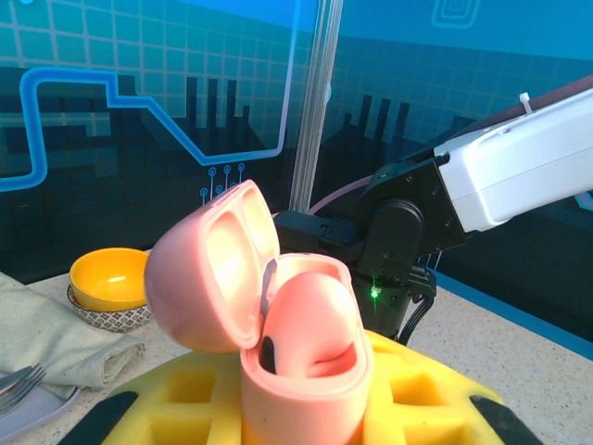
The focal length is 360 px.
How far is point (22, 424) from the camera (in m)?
0.331
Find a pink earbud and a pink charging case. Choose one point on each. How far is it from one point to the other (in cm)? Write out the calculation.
Pink earbud: pixel (311, 320), depth: about 6.3 cm
Pink charging case: pixel (207, 264), depth: about 5.9 cm
Gap across the image: about 2.0 cm
Depth gap = 6.3 - 5.9 = 0.4 cm
Straight-line distance = sqrt(gap across the image^2 + depth gap^2) = sqrt(2.0^2 + 0.4^2) = 2.0 cm
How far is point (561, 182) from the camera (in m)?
0.205
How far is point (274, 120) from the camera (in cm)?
77.8
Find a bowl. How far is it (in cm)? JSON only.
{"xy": [106, 275], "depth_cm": 46.9}
